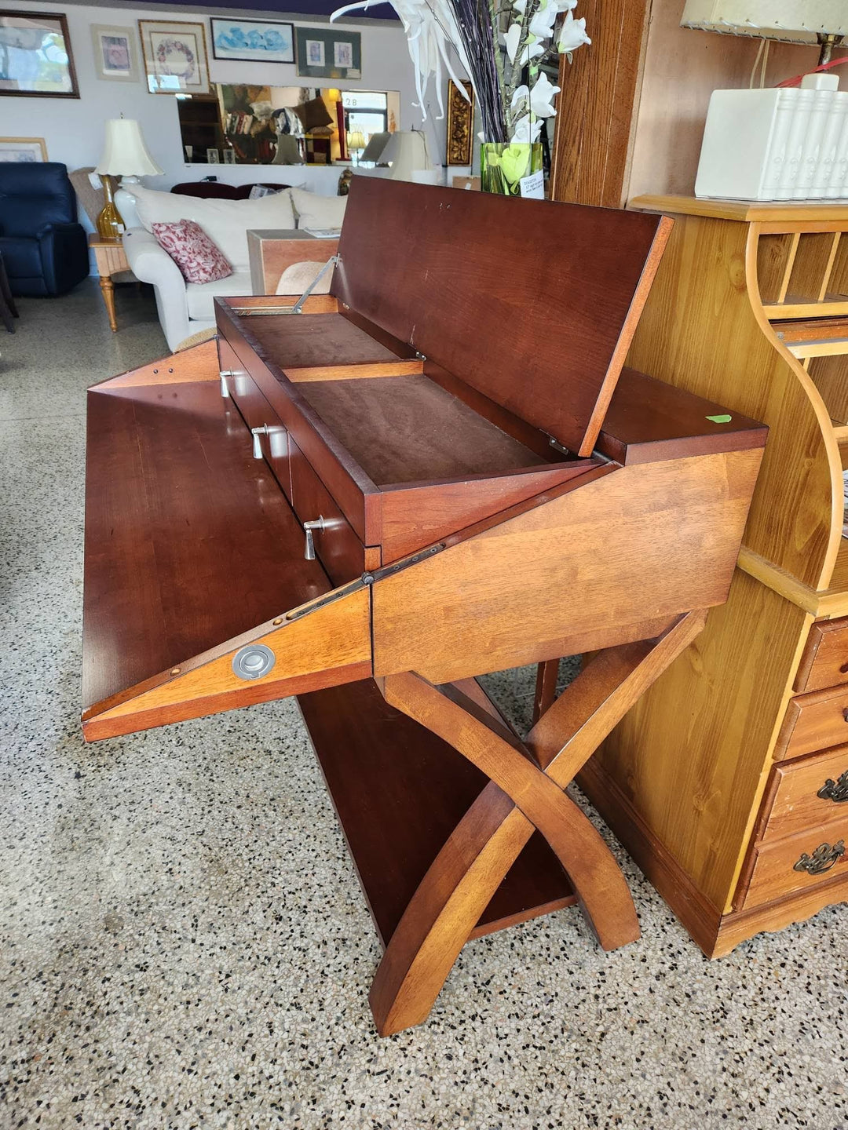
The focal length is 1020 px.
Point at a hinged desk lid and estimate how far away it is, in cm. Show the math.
Pixel: (504, 292)
Endpoints: (341, 231), (630, 339)
Size in the image = sqrt((630 - 341)^2 + (339 - 231)^2) = 309 px
Physical size: about 51.4 cm
Depth = focal length * physical size / size in the image = 1020 * 51.4 / 309 = 169.7 cm
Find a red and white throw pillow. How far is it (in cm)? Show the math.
Pixel: (192, 251)
Endpoints: (153, 224), (224, 278)
Size in the image = sqrt((224 - 153)^2 + (278 - 224)^2) = 89 px
Physical size: about 41.2 cm
Depth = focal length * physical size / size in the image = 1020 * 41.2 / 89 = 472.2 cm
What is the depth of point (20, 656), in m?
2.620
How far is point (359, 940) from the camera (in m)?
1.965
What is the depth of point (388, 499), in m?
1.480
